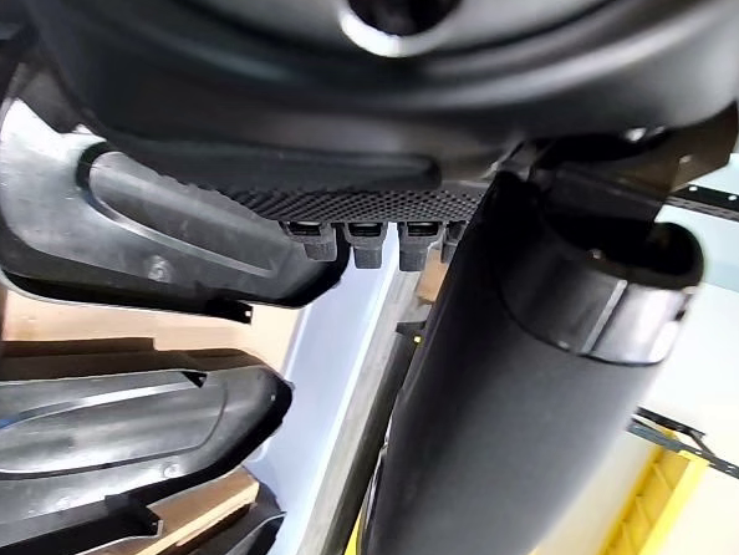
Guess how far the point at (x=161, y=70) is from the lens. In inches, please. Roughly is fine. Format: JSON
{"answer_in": 2}
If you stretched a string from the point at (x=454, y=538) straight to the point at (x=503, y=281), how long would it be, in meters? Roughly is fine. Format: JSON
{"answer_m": 0.05}
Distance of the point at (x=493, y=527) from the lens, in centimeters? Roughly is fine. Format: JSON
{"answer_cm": 6}
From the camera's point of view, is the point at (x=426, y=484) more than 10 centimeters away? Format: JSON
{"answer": false}
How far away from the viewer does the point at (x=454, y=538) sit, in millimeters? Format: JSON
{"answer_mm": 64}
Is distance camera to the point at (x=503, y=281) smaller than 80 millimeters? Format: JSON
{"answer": true}
